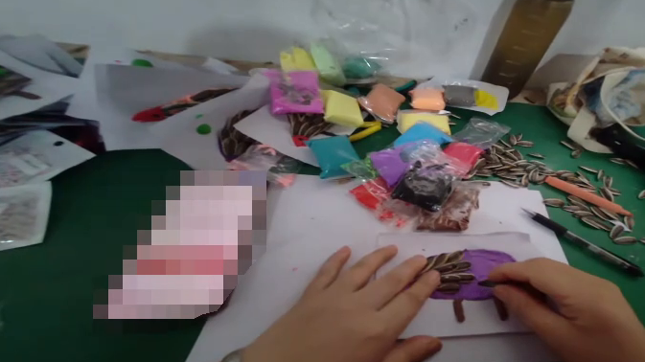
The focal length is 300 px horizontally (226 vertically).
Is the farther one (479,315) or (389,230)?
(389,230)

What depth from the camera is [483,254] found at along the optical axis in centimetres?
24.8

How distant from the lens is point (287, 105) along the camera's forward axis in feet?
1.20

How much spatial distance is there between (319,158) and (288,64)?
0.625 ft

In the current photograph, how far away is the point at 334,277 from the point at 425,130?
230mm

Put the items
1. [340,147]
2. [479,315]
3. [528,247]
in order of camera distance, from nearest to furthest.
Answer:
1. [479,315]
2. [528,247]
3. [340,147]

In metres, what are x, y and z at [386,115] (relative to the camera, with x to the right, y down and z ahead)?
(0.080, -0.113, 0.376)

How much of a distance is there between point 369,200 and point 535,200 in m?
0.19

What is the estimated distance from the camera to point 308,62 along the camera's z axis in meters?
0.40

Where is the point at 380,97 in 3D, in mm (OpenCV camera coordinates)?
(73, -145, 384)

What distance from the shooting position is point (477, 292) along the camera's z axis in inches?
8.88

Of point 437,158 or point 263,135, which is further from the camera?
point 263,135

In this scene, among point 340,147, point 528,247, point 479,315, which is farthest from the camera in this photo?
point 340,147

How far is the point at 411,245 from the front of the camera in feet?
0.88

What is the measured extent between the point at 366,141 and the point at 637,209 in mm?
358

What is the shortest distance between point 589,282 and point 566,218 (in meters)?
0.15

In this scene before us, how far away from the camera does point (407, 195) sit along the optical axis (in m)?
0.28

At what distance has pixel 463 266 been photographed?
0.24 meters

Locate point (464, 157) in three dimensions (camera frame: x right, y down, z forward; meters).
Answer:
(0.158, -0.036, 0.312)

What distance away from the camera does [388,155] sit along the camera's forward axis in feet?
1.02

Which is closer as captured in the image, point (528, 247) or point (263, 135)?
point (528, 247)

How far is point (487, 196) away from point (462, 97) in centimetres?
21.6

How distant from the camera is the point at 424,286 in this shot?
0.733 ft
